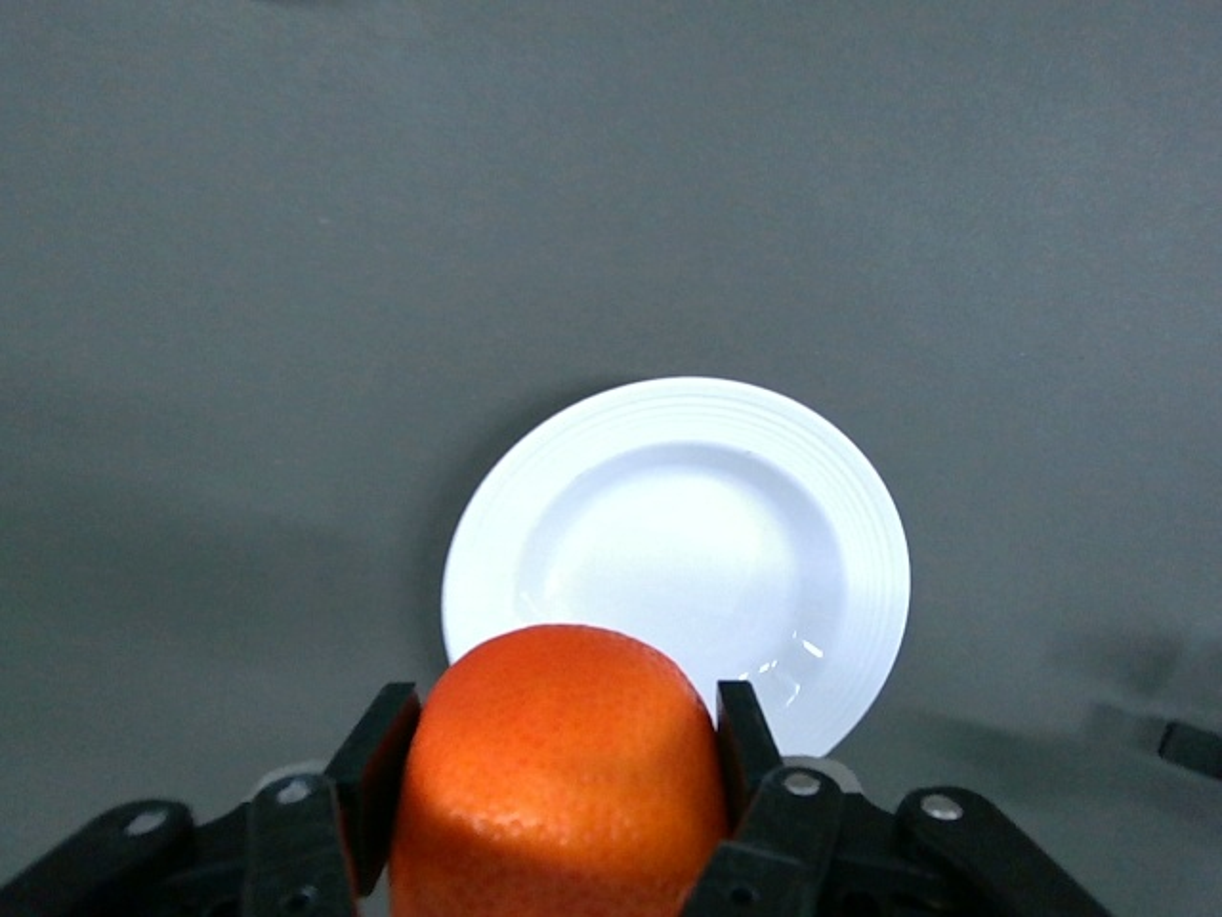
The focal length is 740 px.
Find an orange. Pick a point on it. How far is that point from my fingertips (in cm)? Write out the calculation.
Where the fingertips would meet: at (570, 746), depth: about 16.4 cm
Orange: at (556, 774), depth: about 11.5 cm
Ahead = object depth - fingertip depth = 11.5 - 16.4 = -4.9 cm
Right of the fingertips: about 0.1 cm
Down from the fingertips: about -1.4 cm
Distance = sqrt(ahead^2 + right^2 + down^2) = sqrt((-4.9)^2 + 0.1^2 + (-1.4)^2) = 5.1 cm
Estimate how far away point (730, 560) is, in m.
0.370
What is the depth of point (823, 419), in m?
0.366
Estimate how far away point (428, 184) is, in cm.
32.5
